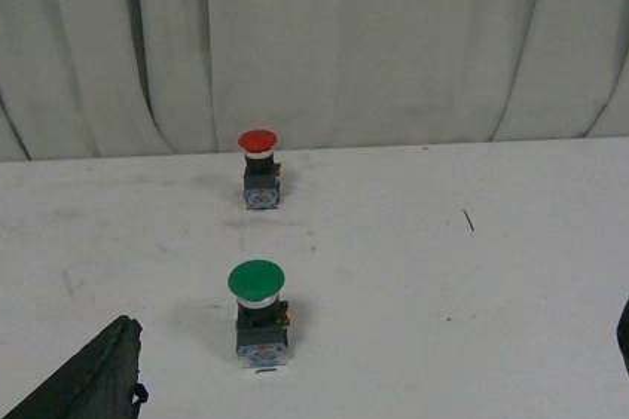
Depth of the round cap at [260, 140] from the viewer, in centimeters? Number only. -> 58.2
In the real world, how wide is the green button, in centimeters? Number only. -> 3.7
